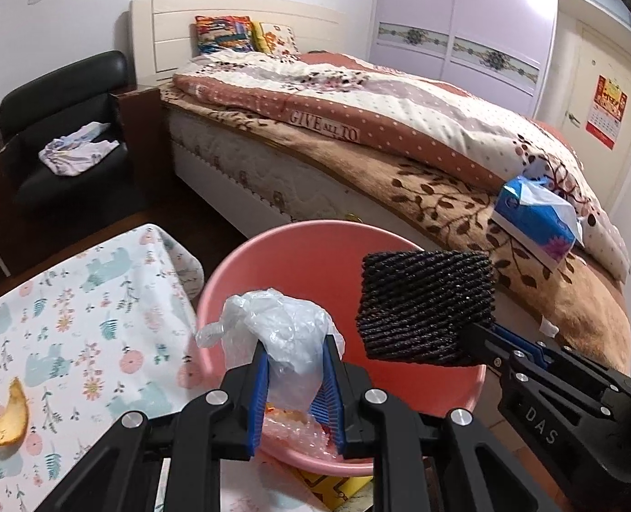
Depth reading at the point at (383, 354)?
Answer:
~17.4 cm
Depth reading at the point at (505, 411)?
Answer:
~8.5 cm
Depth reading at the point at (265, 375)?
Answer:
~9.5 cm
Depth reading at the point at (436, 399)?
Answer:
~19.7 cm
